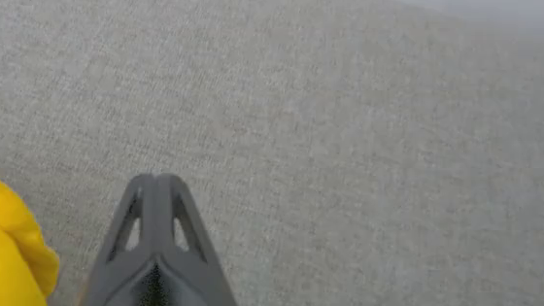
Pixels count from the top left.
Would you say point <70, 30> or point <42, 117> is farther from the camera? Point <70, 30>
Work out how far point <47, 11> is from the camera's viewpoint. 22.9 centimetres
What distance is point <454, 156> from the camera at? 23.5 centimetres
How far does point <80, 170> lie from the point of view of this shot? 18.5 centimetres
I want to know how far point <270, 270> is from the camera. 18.4 centimetres
